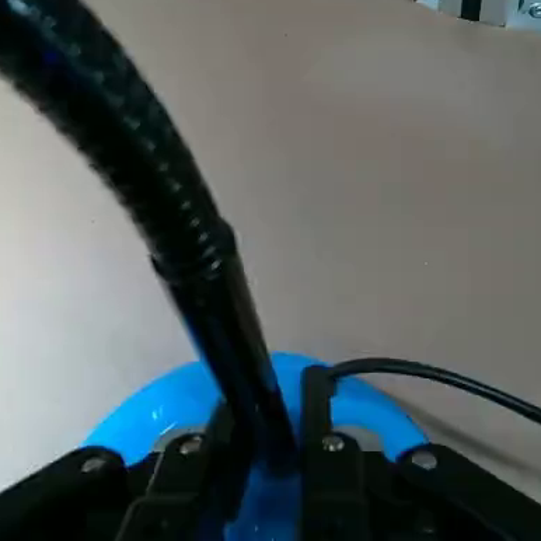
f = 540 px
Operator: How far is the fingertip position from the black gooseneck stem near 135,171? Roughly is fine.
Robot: The fingertips are 0.12 metres from the black gooseneck stem near 135,171.
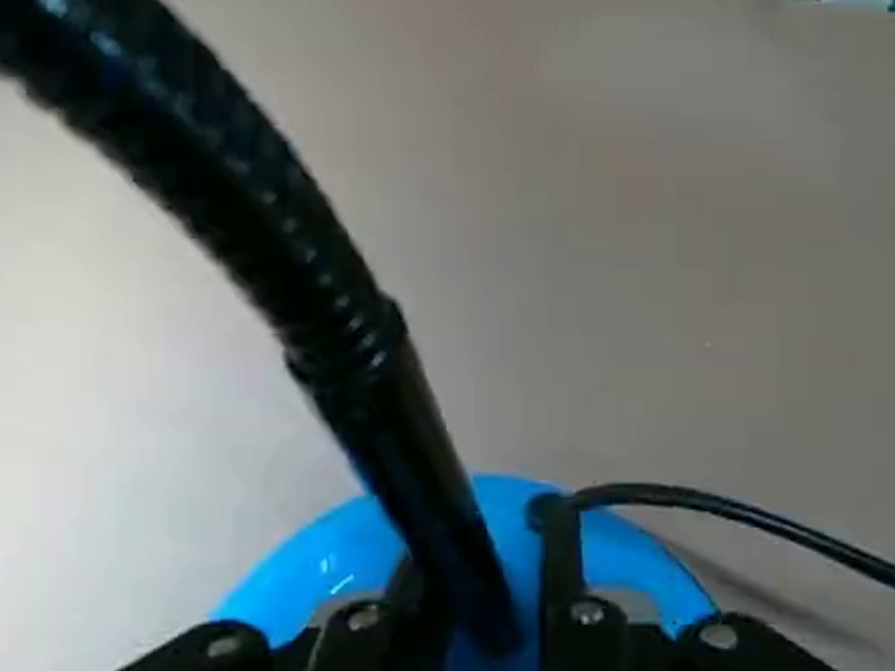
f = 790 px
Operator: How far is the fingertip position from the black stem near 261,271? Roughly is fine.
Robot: The fingertips are 0.11 metres from the black stem near 261,271.
